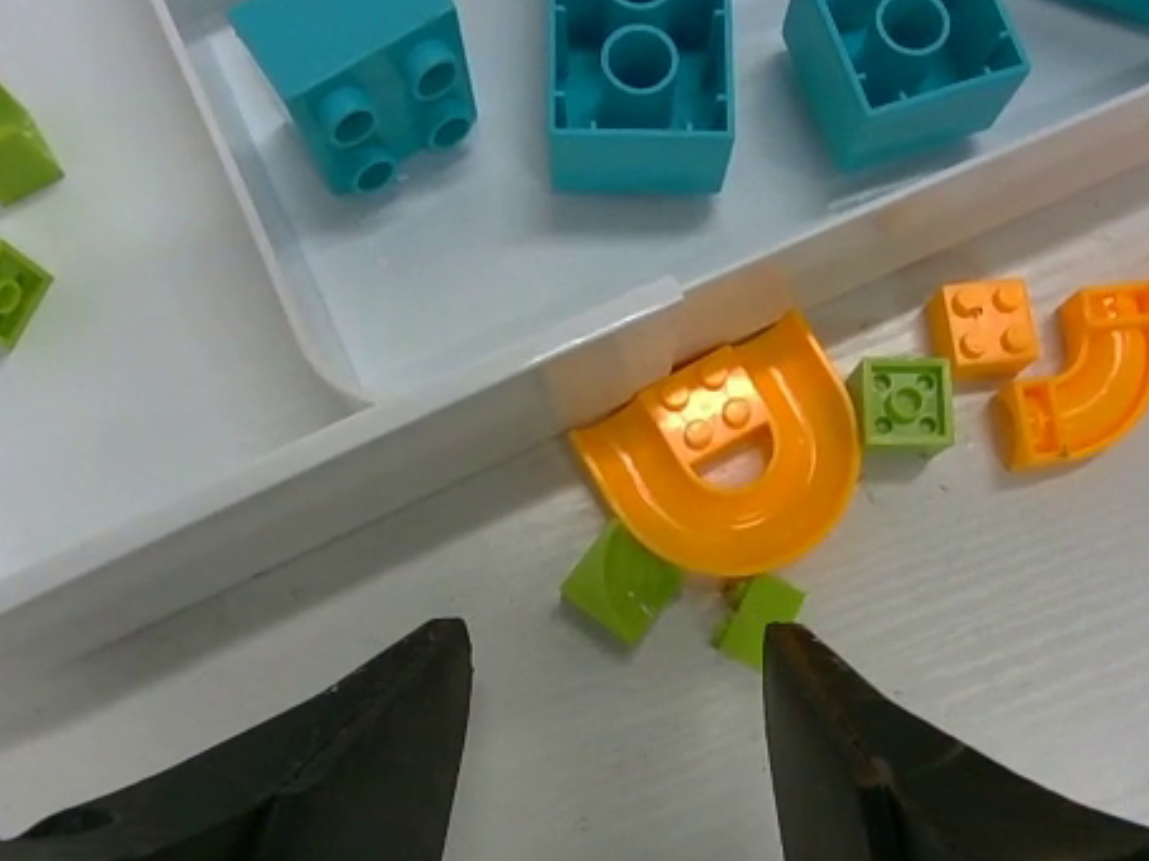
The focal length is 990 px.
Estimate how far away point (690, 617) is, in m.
0.179
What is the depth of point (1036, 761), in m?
0.178
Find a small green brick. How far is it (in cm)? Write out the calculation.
Pixel: (900, 395)
Endpoints: (854, 407), (950, 407)
Size in the image = 950 − 854 = 96 px
Physical size ≈ 1.8 cm
Depth = focal length × physical size ÷ size in the image = 990 × 1.8 ÷ 96 = 18.6 cm
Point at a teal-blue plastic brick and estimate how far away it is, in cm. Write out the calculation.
Pixel: (900, 36)
Endpoints: (796, 78), (1005, 12)
Size in the image = √((1005 − 796)² + (78 − 12)²) = 219 px
Physical size ≈ 3.8 cm
Depth = focal length × physical size ÷ size in the image = 990 × 3.8 ÷ 219 = 17.2 cm
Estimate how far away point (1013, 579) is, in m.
0.183
